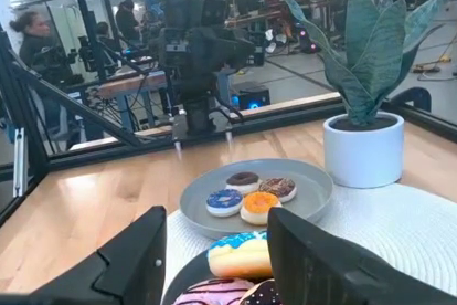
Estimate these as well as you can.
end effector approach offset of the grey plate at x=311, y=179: 0.359 metres
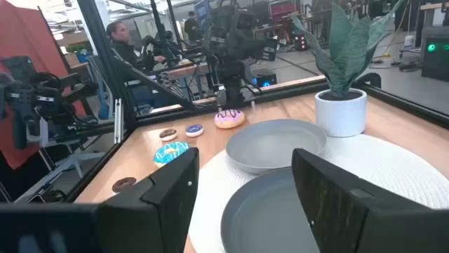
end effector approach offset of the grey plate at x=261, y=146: 0.341 metres
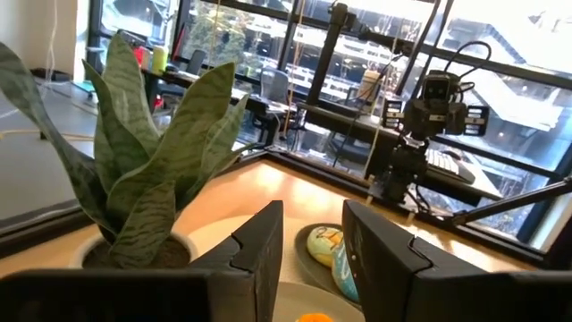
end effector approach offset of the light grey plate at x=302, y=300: 0.162 metres
